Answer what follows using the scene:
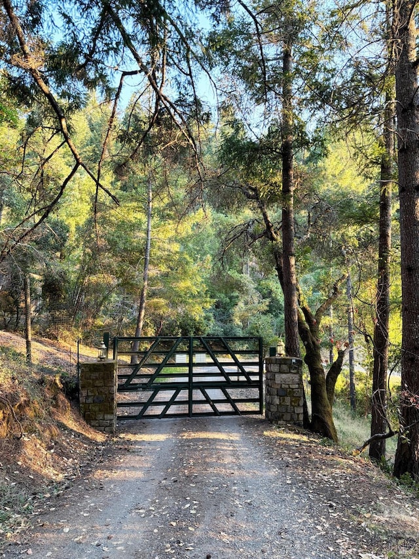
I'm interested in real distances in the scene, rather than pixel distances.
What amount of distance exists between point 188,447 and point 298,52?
275 inches

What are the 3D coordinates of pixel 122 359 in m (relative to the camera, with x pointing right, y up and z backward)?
(-3.83, -3.53, -16.98)

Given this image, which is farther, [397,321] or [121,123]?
[397,321]

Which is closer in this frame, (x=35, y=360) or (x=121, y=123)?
(x=121, y=123)

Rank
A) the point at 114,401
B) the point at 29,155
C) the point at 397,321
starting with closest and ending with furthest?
1. the point at 114,401
2. the point at 29,155
3. the point at 397,321

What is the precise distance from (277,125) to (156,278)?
1001 cm

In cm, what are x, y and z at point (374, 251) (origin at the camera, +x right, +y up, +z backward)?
(408, 70, -952)

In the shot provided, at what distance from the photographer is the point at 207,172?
436cm

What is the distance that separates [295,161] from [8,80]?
6.71 m

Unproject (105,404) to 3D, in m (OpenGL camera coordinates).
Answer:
(-1.90, -2.28, -7.05)

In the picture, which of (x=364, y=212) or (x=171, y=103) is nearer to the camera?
(x=171, y=103)

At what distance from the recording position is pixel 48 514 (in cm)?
366

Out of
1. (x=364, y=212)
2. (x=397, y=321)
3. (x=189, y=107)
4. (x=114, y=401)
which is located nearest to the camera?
(x=189, y=107)

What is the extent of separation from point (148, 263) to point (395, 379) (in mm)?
12592

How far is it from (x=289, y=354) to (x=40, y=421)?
4.78 metres

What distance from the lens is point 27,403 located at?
206 inches

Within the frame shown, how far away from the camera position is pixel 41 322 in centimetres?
1523

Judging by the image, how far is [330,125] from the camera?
5.92 meters

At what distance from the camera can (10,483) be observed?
3.98 meters

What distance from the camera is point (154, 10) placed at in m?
3.29

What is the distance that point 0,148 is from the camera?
6871 mm

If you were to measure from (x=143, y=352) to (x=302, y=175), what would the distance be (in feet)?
18.4

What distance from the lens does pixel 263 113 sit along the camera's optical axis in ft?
19.3
